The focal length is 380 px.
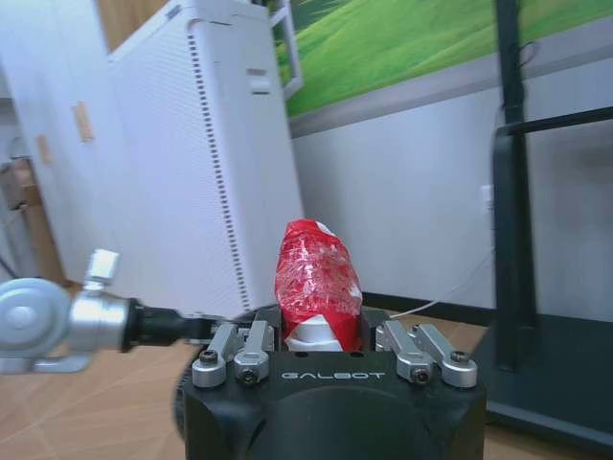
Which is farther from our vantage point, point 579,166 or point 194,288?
point 194,288

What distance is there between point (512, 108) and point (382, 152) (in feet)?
1.529

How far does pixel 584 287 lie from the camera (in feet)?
3.120

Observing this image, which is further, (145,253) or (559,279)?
(145,253)

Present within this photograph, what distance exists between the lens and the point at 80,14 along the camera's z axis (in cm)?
141.4

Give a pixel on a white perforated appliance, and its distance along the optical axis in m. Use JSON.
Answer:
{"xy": [207, 152], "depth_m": 1.030}

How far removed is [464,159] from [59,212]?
2286 millimetres

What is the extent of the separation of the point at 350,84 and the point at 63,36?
1.245m

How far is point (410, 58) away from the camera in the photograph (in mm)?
1108

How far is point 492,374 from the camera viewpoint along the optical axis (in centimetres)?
79.1

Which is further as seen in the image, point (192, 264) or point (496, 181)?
point (192, 264)

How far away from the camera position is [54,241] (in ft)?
8.425

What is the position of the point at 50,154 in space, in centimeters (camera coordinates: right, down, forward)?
(-142.0, -44.5, 210.3)

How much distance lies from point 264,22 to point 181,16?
258 millimetres

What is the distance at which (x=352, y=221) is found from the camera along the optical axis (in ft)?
4.644

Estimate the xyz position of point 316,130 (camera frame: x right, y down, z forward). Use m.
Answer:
(0.057, -0.389, 1.420)

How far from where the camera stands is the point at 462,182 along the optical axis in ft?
3.601

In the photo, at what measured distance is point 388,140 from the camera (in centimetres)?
122.7
